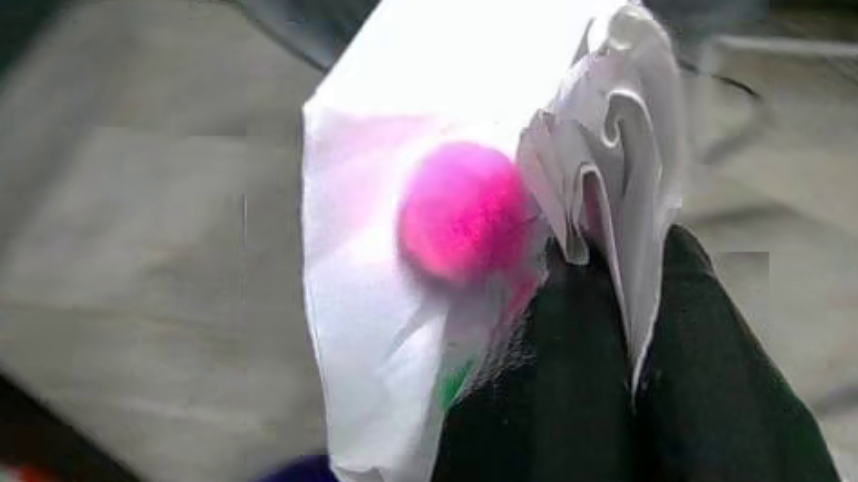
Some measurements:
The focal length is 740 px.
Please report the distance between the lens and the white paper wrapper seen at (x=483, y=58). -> ~12.1 cm
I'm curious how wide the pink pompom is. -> ~1.8 cm
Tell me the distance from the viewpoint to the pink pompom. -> ~10.7 cm
